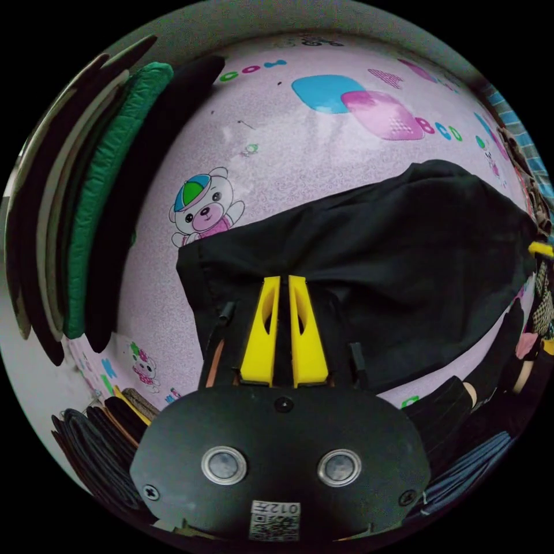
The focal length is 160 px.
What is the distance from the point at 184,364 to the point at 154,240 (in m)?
0.18

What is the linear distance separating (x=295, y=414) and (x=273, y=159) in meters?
0.20

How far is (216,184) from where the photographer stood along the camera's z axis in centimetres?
15.8

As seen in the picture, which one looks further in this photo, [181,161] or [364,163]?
[181,161]

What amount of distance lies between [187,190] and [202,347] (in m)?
0.20

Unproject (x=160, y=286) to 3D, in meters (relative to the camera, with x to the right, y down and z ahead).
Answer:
(-0.160, 0.007, 0.185)

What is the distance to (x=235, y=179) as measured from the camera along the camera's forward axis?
15.4cm

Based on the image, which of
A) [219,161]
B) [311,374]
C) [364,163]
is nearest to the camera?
[311,374]

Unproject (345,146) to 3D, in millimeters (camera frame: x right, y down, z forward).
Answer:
(75, -149, 133)

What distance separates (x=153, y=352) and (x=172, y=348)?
57 millimetres

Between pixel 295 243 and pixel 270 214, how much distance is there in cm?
3.9

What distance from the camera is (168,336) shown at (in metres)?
0.19

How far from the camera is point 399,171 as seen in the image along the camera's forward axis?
12.7 centimetres

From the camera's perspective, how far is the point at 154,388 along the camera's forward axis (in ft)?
0.72

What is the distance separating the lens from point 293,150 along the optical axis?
0.14 m

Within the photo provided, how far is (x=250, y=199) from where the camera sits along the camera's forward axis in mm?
155

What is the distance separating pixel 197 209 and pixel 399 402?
0.38 meters

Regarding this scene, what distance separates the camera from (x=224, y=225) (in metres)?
0.16

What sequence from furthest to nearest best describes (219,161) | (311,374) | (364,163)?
1. (219,161)
2. (364,163)
3. (311,374)

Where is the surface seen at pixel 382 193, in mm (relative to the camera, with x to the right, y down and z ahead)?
(108, -90, 131)

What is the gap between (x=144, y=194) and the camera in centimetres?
17.2

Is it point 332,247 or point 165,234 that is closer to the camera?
point 332,247
